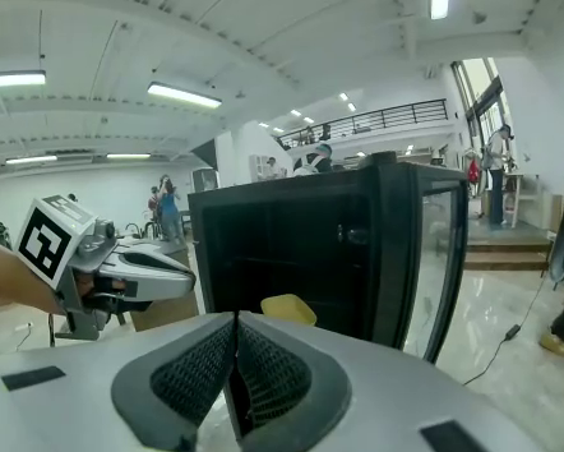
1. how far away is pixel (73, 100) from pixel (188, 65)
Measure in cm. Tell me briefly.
Looks like 189 cm.
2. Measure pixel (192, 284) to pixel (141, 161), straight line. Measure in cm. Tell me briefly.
approx 596 cm
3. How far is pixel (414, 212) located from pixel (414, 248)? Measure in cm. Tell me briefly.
Close to 4 cm.
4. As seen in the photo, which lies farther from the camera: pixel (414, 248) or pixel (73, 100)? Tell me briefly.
Pixel (73, 100) is the more distant one.
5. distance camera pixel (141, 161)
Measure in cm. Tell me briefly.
The depth is 435 cm.
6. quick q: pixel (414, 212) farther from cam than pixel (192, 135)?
No
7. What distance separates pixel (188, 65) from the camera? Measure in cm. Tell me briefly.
Roughly 187 cm.
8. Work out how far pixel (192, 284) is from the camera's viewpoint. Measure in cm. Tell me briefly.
Roughly 20 cm.
